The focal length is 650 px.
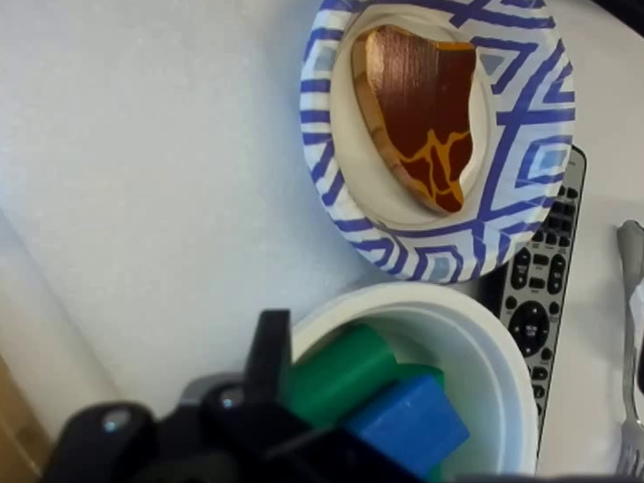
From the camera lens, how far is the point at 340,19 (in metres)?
0.25

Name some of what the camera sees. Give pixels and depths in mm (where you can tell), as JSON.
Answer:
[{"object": "fork", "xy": [631, 328]}, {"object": "blue-patterned plate", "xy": [537, 109], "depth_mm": 327}, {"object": "green block", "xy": [341, 374], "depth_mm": 270}, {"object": "remote", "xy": [539, 325], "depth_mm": 349}, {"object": "white bowl", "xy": [497, 365], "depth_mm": 289}, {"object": "blue block", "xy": [412, 425], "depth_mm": 254}]

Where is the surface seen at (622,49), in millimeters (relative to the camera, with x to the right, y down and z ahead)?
(183, -117, 394)

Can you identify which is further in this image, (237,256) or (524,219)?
(524,219)

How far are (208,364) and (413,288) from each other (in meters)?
0.09

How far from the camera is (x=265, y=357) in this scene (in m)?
0.13

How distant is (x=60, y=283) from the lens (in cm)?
24.0

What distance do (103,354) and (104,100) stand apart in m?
0.10

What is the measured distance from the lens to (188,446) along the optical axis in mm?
111

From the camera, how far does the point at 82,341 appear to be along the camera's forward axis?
247 mm

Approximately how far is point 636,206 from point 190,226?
0.979ft

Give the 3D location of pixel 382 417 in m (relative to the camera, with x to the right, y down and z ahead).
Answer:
(0.024, 0.069, 0.251)

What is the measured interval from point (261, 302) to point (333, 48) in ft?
0.36

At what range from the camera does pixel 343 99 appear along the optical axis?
295 mm

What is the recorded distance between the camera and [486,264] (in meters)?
0.30

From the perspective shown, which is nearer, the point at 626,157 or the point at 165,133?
the point at 165,133

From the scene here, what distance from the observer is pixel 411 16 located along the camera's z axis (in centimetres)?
31.0

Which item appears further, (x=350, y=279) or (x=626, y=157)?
(x=626, y=157)
